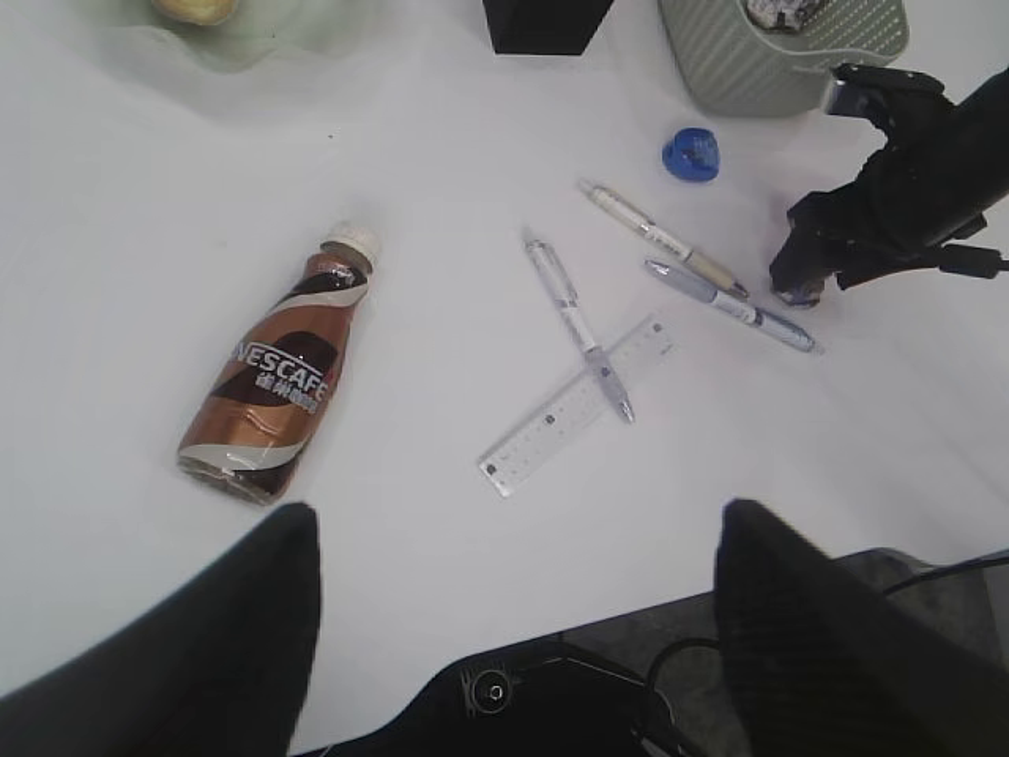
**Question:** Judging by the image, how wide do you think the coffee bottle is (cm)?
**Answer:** Approximately 5 centimetres.

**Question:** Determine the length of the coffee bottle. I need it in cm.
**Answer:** around 16 centimetres

